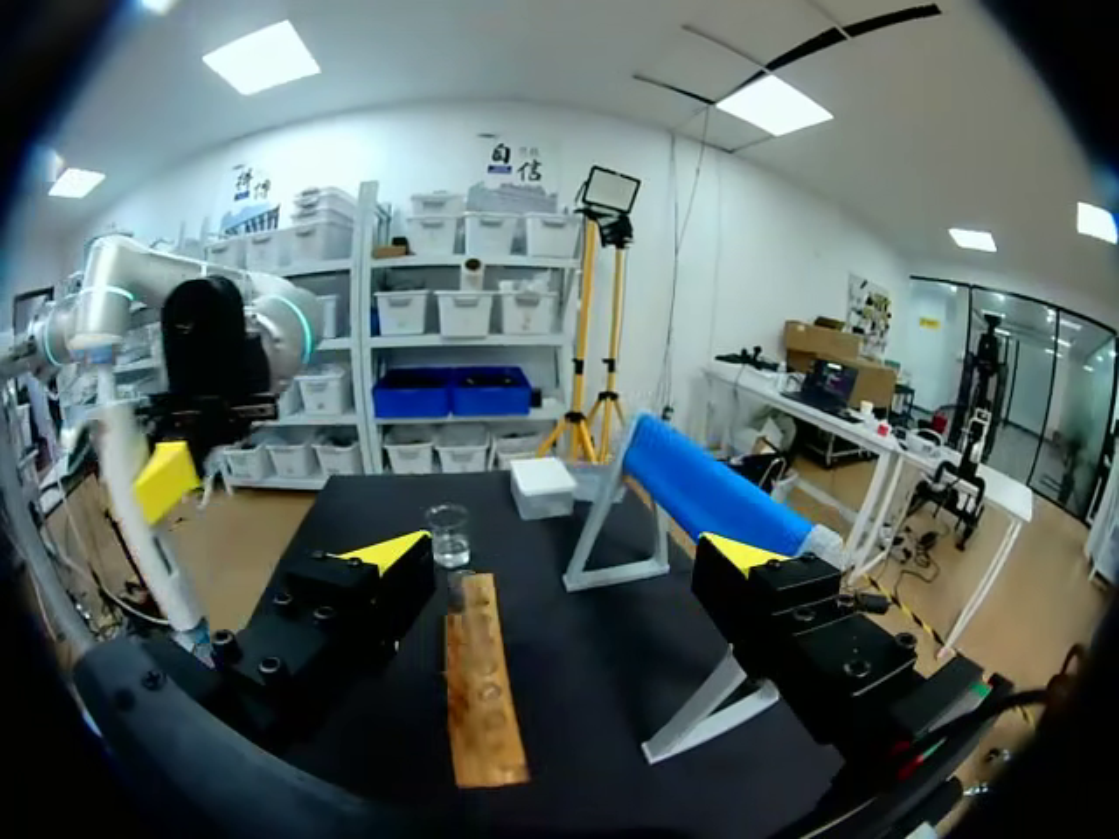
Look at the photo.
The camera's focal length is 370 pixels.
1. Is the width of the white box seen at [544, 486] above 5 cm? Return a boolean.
True
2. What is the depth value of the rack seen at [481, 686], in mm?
248 mm, roughly.
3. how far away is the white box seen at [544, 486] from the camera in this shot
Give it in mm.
About 660 mm from the camera.
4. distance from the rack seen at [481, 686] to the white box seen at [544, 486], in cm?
Around 43 cm.
